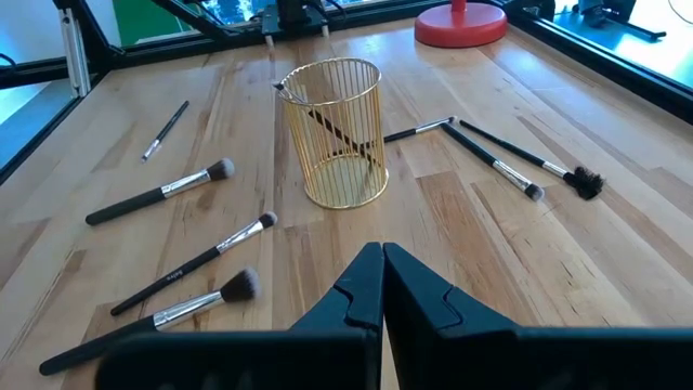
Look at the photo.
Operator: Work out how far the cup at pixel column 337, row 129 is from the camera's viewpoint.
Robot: 26.5 cm
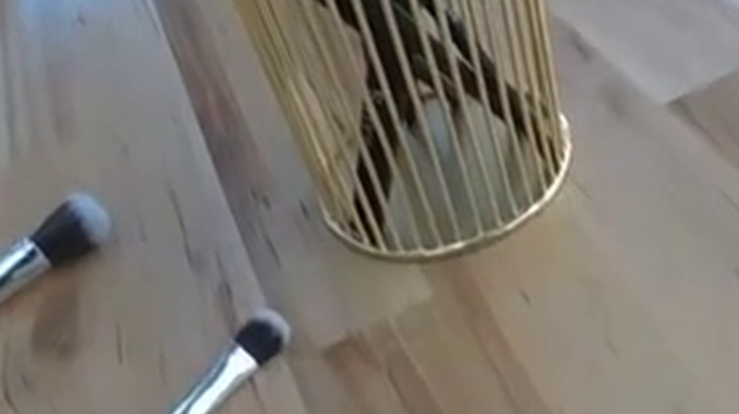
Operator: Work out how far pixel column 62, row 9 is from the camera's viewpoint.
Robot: 46.2 cm
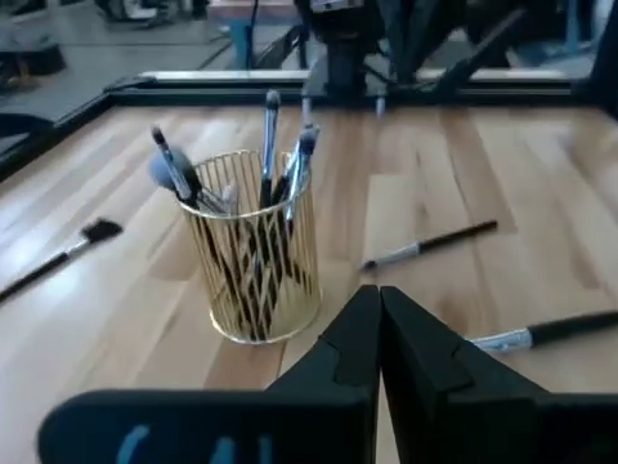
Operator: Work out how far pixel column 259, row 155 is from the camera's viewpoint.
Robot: 28.3 cm
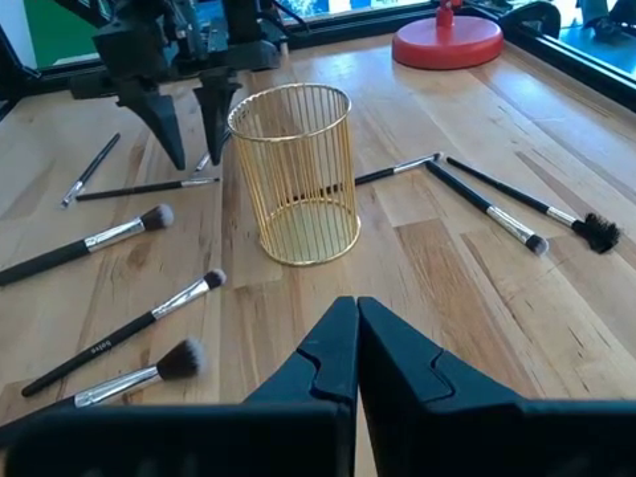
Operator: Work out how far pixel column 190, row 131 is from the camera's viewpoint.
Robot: 51.3 cm
